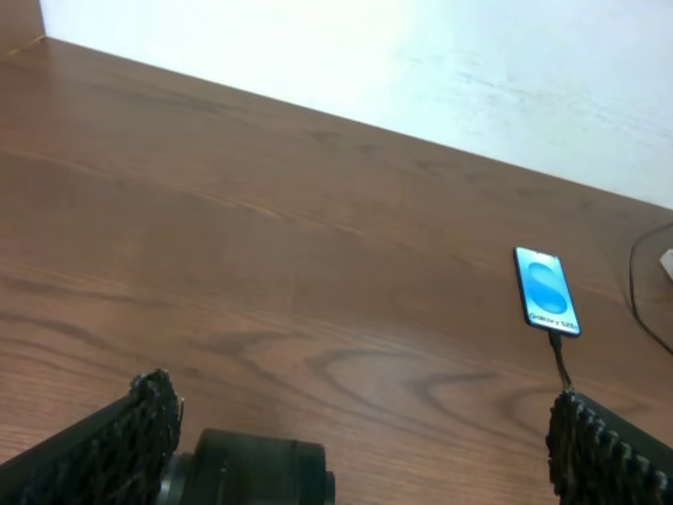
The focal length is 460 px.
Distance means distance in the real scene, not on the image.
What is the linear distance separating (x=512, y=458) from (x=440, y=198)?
1.413ft

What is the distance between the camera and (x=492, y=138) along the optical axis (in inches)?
34.68

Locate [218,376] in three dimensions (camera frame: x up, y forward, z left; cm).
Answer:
(-11.7, 43.7, 11.1)

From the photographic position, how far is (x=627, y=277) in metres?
0.70

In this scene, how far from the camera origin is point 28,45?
2.690 ft

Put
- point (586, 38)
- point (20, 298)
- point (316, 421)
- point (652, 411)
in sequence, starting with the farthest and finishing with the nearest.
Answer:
point (586, 38), point (652, 411), point (20, 298), point (316, 421)

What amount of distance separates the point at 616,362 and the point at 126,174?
0.68 m

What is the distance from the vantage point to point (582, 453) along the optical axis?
0.259 feet

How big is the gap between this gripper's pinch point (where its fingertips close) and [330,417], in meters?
0.35

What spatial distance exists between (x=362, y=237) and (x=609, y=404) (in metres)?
0.36

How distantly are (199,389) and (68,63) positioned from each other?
2.226 feet

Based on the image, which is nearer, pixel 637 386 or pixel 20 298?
pixel 20 298

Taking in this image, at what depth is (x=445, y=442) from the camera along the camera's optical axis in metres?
0.43

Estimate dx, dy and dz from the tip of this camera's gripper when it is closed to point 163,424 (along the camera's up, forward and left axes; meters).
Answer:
(-0.002, 0.003, 0.041)

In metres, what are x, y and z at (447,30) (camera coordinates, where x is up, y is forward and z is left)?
(0.380, 0.766, -0.191)

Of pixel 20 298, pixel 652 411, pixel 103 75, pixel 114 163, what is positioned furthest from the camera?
pixel 103 75

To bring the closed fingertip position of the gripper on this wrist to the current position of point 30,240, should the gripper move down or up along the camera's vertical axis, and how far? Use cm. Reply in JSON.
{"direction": "up", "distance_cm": 4.7}

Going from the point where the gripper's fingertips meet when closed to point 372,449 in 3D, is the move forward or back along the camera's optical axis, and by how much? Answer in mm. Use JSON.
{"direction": "forward", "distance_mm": 318}

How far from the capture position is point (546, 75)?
2.598ft

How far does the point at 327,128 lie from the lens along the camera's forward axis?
841 mm

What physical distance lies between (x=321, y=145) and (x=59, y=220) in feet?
1.36

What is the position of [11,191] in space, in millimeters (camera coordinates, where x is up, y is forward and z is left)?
(72, 555, 381)

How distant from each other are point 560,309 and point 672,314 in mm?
210

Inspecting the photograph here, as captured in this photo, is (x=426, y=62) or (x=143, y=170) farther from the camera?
(x=426, y=62)

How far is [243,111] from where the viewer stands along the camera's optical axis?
2.689 ft

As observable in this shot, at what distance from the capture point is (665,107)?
0.80 meters

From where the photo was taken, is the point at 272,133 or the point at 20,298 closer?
the point at 20,298
